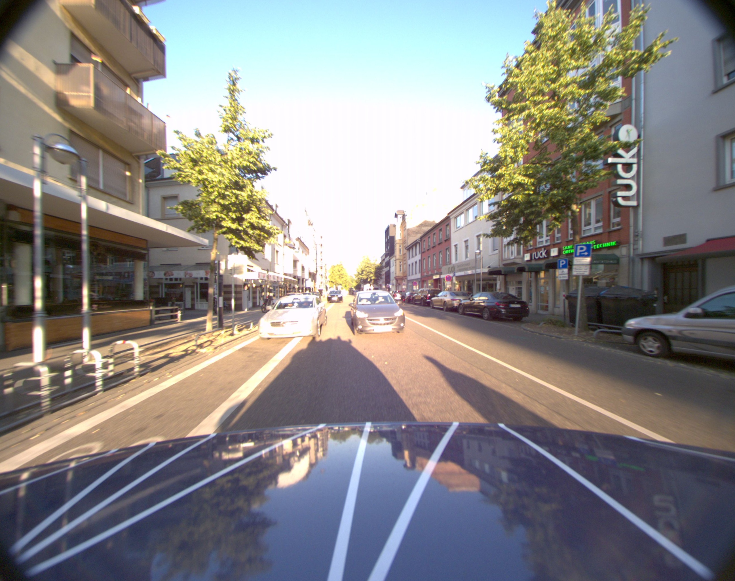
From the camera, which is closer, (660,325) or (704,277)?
(660,325)

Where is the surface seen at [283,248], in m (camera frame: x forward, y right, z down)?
(34.07, -11.21, -5.87)

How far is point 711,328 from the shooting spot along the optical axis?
4.81 metres

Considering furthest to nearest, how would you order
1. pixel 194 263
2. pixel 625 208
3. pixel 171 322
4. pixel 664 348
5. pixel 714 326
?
1. pixel 194 263
2. pixel 171 322
3. pixel 625 208
4. pixel 664 348
5. pixel 714 326

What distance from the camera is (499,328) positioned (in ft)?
36.0

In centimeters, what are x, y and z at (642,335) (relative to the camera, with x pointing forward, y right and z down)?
(592, 629, 96)

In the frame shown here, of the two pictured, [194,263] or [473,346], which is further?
[194,263]

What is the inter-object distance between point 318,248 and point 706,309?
68840mm

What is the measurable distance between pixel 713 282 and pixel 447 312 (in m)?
11.5

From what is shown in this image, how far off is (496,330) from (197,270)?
21758mm

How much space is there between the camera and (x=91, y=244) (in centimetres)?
873

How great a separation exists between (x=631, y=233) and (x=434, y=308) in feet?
41.5

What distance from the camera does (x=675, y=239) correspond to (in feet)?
29.6

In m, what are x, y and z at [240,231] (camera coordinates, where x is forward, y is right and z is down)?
(8.95, -4.47, -2.14)

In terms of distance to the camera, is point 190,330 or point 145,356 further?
point 190,330

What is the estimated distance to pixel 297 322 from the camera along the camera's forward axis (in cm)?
777

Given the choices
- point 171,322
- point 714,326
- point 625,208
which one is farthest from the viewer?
point 171,322

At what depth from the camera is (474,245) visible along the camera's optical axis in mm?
23406

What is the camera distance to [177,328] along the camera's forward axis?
37.1 feet

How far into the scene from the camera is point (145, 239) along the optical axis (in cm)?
1009

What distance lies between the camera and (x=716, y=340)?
4.74m

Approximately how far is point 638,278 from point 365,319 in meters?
10.9

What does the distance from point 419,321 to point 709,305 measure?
8914 mm
